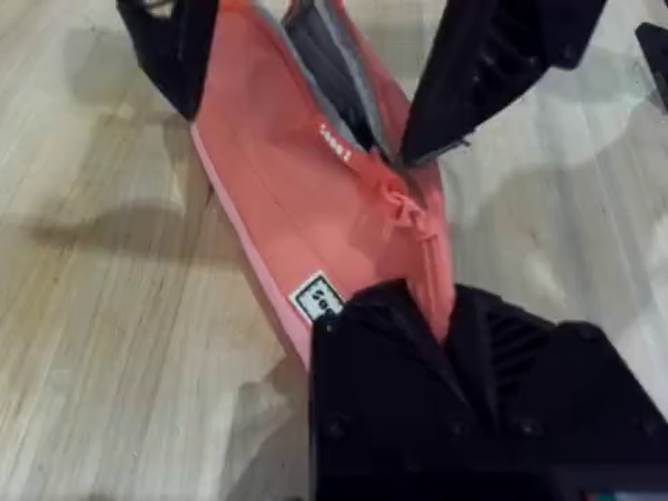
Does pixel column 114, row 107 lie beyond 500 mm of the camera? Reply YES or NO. NO
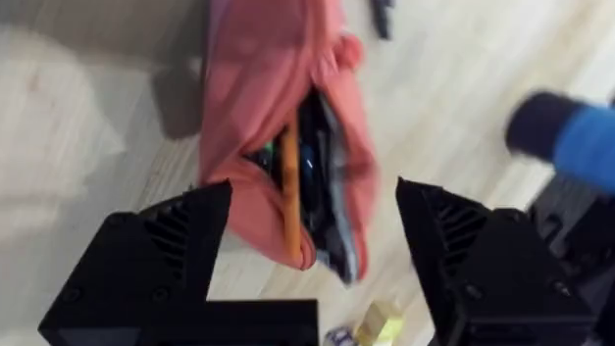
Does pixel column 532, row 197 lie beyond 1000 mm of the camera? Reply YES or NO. NO
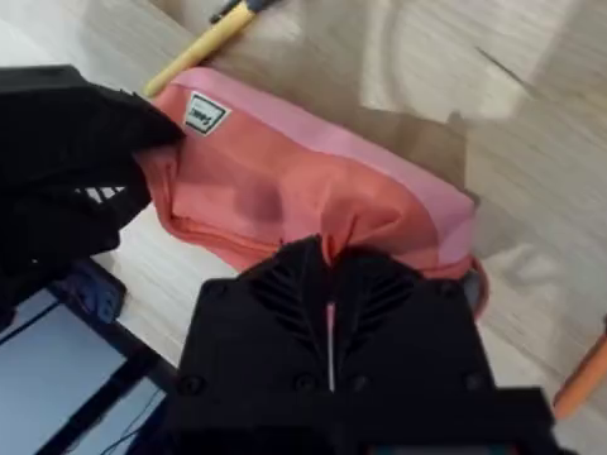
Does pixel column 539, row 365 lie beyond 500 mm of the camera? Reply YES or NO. NO
